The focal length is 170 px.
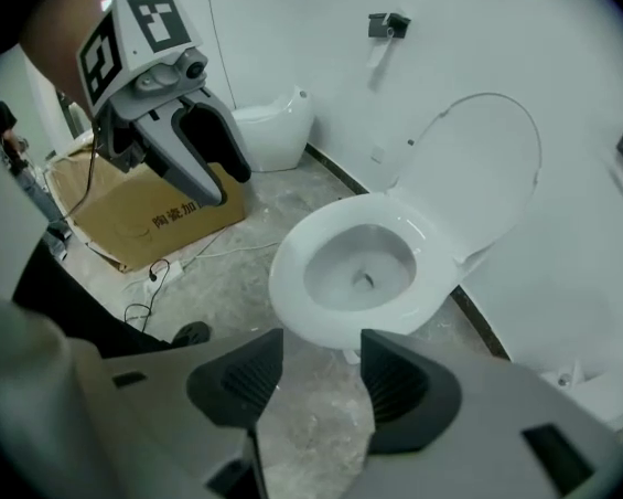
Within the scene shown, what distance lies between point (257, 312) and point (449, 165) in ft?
2.889

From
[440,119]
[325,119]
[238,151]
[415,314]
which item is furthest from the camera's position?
[325,119]

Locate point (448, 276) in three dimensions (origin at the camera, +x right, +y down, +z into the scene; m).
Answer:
(0.331, 0.067, 0.332)

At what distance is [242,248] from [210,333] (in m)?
0.450

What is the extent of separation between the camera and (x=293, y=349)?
60.5 centimetres

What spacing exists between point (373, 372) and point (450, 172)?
539 millimetres

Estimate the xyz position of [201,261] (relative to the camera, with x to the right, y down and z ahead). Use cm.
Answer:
(-58.7, 6.2, 79.5)

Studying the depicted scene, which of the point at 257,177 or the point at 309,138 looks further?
the point at 309,138

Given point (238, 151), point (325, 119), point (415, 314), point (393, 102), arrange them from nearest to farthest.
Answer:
point (238, 151), point (415, 314), point (393, 102), point (325, 119)

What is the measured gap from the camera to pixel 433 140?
1.199 ft

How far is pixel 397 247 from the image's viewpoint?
1.625 feet

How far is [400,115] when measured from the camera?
0.676 meters

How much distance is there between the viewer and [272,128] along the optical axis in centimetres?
99.6

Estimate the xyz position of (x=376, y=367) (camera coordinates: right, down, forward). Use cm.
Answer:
(3.2, 5.9, 6.9)

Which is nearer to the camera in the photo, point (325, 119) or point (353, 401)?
point (353, 401)

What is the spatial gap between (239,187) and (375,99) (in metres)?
0.941

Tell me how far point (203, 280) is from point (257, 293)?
0.946 feet

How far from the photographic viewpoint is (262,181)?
1.224m

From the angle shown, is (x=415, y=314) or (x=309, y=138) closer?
(x=415, y=314)

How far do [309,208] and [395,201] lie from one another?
2.307 feet

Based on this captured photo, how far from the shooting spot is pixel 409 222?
0.442 meters

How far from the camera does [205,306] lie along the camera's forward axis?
674 mm

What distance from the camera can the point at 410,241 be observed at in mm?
425
